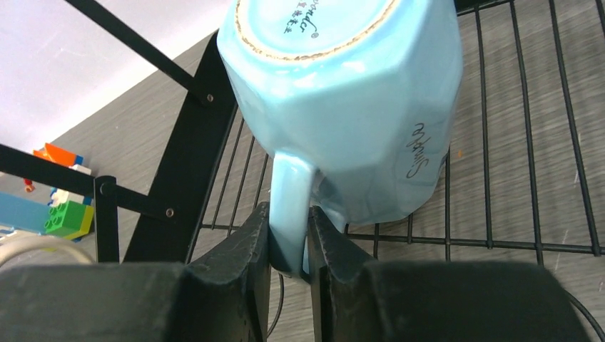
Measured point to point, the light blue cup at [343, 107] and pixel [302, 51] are 20 millimetres apart.
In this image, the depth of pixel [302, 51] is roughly 89 millimetres.
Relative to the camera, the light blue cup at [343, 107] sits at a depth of 88 millimetres.
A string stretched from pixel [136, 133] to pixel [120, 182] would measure 70 millimetres.
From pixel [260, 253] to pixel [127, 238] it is 292 millimetres.
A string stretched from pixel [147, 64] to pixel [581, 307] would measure 535 millimetres.
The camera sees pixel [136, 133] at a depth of 403 millimetres.
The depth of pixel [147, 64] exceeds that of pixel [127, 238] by 145 millimetres.
